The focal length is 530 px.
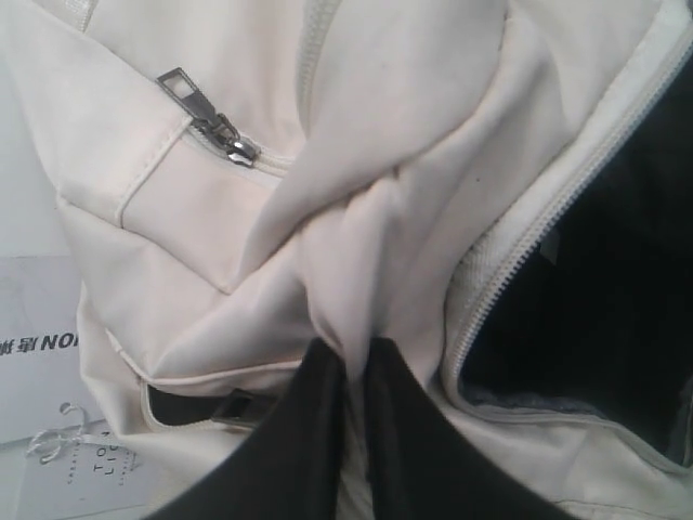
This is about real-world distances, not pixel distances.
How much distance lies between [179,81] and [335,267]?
0.120m

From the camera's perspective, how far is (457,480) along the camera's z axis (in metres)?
0.067

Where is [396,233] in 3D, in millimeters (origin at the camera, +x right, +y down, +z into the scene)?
(11, -1, 113)

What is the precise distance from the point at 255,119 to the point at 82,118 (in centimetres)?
5.8

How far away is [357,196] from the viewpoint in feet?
0.370

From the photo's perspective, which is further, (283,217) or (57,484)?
(57,484)

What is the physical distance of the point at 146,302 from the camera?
17.1 cm

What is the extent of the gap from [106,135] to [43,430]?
12.1 cm

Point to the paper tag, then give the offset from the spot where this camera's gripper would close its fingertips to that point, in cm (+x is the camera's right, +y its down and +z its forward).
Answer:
[43,359], offset (-12.0, 1.7, 9.2)

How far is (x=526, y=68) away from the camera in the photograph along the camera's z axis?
11.4 cm

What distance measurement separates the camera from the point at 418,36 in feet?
0.357

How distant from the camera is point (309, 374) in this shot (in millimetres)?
98

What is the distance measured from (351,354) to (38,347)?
6.40 inches

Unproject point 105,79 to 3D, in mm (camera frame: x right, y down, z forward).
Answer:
(-85, -55, 190)

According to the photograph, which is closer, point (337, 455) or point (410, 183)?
point (337, 455)

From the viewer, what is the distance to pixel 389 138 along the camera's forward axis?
108 millimetres

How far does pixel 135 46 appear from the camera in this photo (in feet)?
0.647

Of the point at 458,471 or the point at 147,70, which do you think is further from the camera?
the point at 147,70
